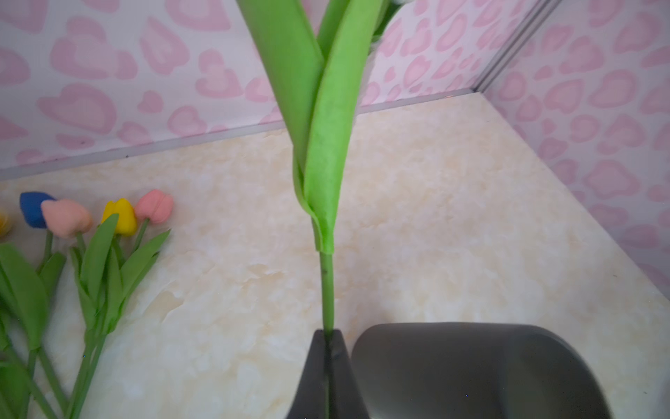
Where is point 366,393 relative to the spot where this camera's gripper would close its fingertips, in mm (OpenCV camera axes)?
(44, 130, 152)

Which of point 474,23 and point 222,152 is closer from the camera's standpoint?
point 222,152

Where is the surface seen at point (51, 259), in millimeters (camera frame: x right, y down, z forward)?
(-309, 53, 263)

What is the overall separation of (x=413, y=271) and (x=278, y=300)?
21.4cm

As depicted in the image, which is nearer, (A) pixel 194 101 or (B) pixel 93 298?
(B) pixel 93 298

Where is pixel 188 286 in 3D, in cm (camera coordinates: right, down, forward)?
(-17.3, 9.2, 29.6)

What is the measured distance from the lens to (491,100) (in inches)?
27.91

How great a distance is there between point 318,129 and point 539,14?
80.5 centimetres

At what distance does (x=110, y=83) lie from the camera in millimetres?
302

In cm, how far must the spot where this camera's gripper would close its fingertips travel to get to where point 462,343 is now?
10.9

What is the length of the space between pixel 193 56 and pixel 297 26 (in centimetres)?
33.9

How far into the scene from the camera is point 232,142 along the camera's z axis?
1.338ft

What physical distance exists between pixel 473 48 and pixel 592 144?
353 millimetres

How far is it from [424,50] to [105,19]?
53.2 centimetres

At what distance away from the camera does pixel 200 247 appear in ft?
1.05

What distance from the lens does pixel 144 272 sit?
289mm

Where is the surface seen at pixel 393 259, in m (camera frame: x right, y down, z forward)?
(0.108, 0.076, 0.377)

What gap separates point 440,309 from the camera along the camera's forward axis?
35.8 cm

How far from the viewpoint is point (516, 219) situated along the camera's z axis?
48.1 cm

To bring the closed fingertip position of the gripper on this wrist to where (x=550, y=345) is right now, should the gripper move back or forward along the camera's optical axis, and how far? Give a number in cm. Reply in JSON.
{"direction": "forward", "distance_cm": 4.3}

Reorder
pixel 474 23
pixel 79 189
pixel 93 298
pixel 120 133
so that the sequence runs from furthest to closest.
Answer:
pixel 474 23 → pixel 120 133 → pixel 79 189 → pixel 93 298

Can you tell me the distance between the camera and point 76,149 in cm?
34.7

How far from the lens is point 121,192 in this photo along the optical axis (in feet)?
1.08

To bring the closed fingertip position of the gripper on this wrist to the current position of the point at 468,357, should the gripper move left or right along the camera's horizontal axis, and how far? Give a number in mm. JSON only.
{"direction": "right", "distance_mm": 86}

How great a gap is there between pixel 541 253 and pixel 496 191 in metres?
0.14

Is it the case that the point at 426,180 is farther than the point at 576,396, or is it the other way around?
the point at 426,180

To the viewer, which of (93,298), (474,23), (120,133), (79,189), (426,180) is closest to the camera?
(93,298)
